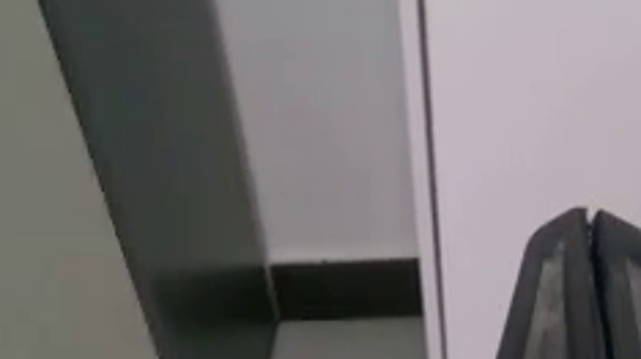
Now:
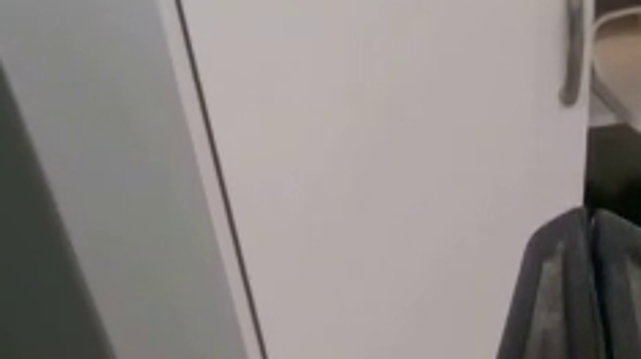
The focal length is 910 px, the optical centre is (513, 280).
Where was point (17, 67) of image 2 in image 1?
out of view
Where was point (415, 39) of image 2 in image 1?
out of view
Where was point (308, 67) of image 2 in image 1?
out of view
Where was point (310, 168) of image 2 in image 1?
out of view
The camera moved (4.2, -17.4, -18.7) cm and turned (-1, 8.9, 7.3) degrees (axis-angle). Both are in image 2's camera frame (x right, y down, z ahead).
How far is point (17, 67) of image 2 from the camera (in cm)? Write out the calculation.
Match in image 1: out of view, so can't triangulate
Depth by eye ≈ 70.8 cm
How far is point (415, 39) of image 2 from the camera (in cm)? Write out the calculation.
Match in image 1: out of view, so can't triangulate
Depth by eye ≈ 49.8 cm
